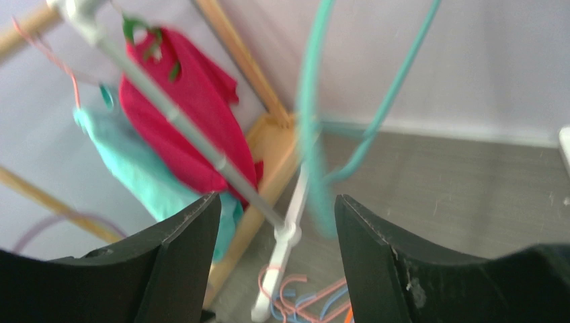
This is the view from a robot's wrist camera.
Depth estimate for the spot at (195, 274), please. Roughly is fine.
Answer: 11 centimeters
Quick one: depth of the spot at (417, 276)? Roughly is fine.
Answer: 6 centimeters
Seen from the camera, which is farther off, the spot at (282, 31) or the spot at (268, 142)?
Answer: the spot at (268, 142)
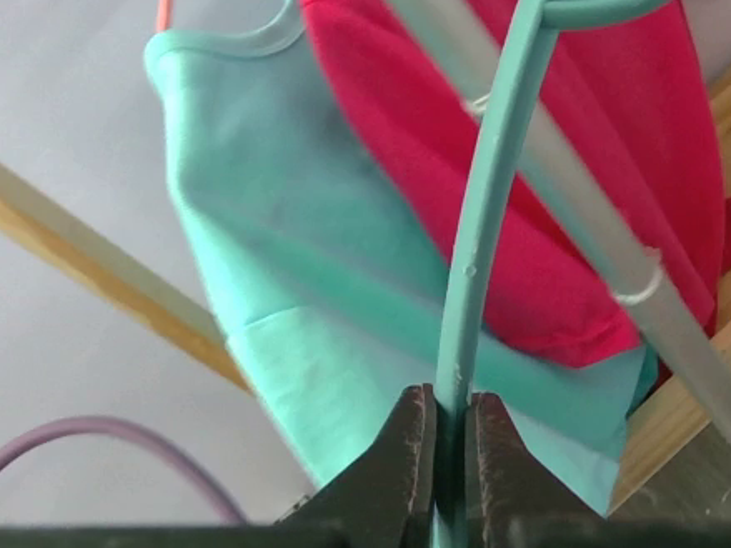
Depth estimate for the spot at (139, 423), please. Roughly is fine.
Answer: 70 centimeters
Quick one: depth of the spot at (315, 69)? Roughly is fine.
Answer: 34 centimeters
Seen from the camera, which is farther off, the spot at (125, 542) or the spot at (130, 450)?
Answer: the spot at (130, 450)
